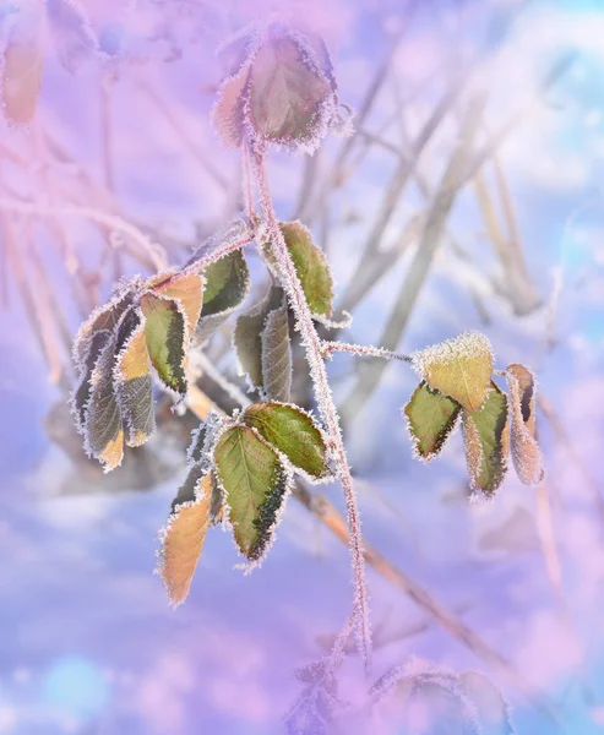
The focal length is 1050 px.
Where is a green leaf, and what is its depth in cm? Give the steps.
Location: (250, 488)
Edges: (241, 426), (261, 557)
Span in pixels = sqrt((261 - 241)^2 + (557 - 426)^2) = 133 px
Real span ≈ 4.4 cm
Depth = focal length * real span / span in pixels = 1050 * 4.4 / 133 = 34.7 cm
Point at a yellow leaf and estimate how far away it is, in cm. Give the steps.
Location: (185, 538)
Edges: (170, 600), (206, 473)
Span in pixels = sqrt((206 - 170)^2 + (600 - 473)^2) = 132 px
Real span ≈ 4.2 cm
Depth = focal length * real span / span in pixels = 1050 * 4.2 / 132 = 33.4 cm
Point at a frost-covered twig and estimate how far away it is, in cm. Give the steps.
Location: (320, 396)
Edges: (261, 153), (368, 664)
Span in pixels = sqrt((368 - 261)^2 + (664 - 153)^2) = 522 px
Real span ≈ 18.4 cm
Depth = focal length * real span / span in pixels = 1050 * 18.4 / 522 = 37.0 cm
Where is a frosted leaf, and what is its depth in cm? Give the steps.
Location: (134, 379)
Edges: (130, 309), (139, 445)
Span in pixels = sqrt((139 - 130)^2 + (445 - 309)^2) = 136 px
Real span ≈ 4.6 cm
Depth = focal length * real span / span in pixels = 1050 * 4.6 / 136 = 35.5 cm
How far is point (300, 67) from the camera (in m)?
0.34
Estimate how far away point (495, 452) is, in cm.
37.8
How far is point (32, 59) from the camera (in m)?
0.38
